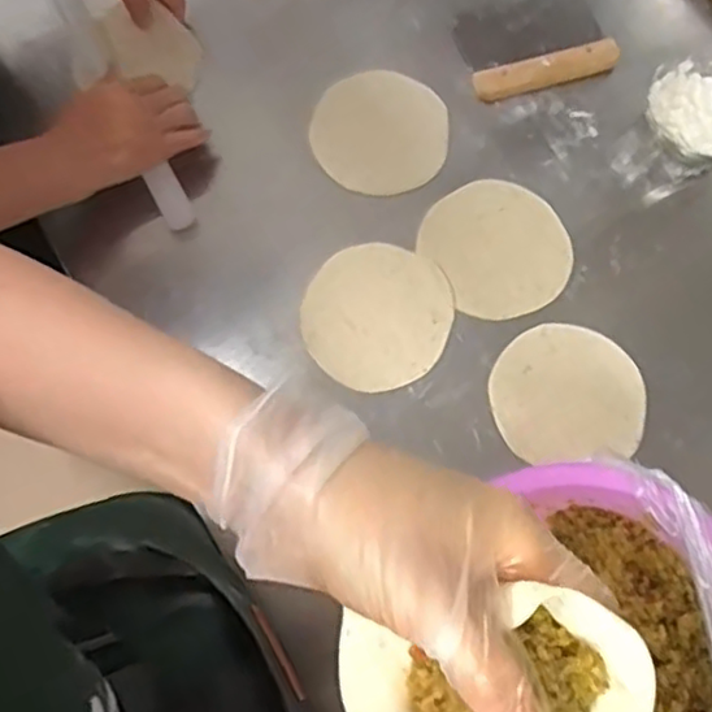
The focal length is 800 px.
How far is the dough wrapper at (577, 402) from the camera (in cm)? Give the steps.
Opposite edges: (487, 394), (647, 394)
Actual size: about 13.6 cm
Size in pixels = 647 - 487 = 160 px
Depth = focal length * actual size / size in pixels = 800 * 13.6 / 160 = 68.0 cm
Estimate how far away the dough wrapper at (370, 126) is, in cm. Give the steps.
Opposite edges: (308, 133), (449, 133)
Actual size: about 13.6 cm
Size in pixels = 449 - 308 = 141 px
Depth = focal length * actual size / size in pixels = 800 * 13.6 / 141 = 77.2 cm
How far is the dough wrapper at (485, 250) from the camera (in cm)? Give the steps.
Opposite edges: (416, 250), (572, 250)
Actual size: about 14.4 cm
Size in pixels = 572 - 416 = 156 px
Depth = focal length * actual size / size in pixels = 800 * 14.4 / 156 = 73.8 cm
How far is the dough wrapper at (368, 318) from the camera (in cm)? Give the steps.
Opposite edges: (299, 315), (455, 315)
Actual size: about 13.9 cm
Size in pixels = 455 - 299 = 156 px
Depth = focal length * actual size / size in pixels = 800 * 13.9 / 156 = 71.3 cm
